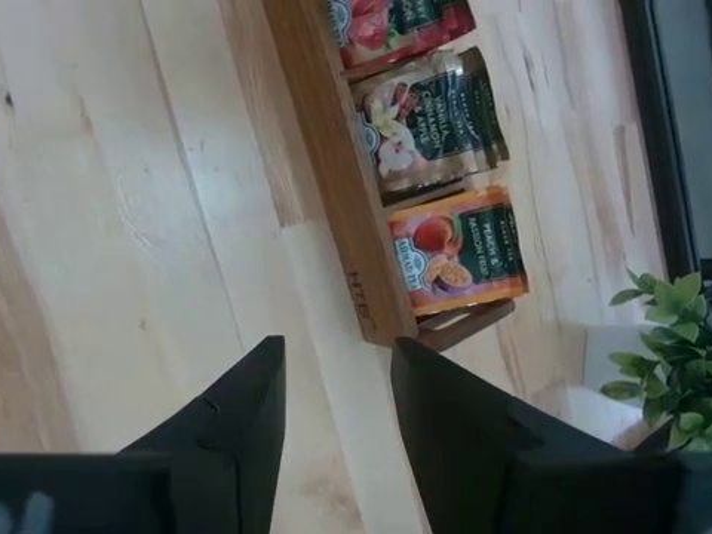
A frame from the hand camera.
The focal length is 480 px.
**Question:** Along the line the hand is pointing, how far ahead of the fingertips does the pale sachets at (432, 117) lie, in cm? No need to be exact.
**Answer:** Around 18 centimetres.

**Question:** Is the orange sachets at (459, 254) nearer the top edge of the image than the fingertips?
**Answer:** Yes.

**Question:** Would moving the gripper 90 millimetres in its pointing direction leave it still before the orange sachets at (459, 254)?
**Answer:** Yes.

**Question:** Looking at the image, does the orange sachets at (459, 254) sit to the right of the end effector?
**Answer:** Yes.

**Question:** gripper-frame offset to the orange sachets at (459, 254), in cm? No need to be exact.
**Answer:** 8 centimetres right; 3 centimetres down; 17 centimetres forward.

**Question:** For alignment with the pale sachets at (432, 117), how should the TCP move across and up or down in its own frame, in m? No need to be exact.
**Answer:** 0.06 metres right; 0.04 metres up.

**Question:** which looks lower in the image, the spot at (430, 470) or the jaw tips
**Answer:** The spot at (430, 470).

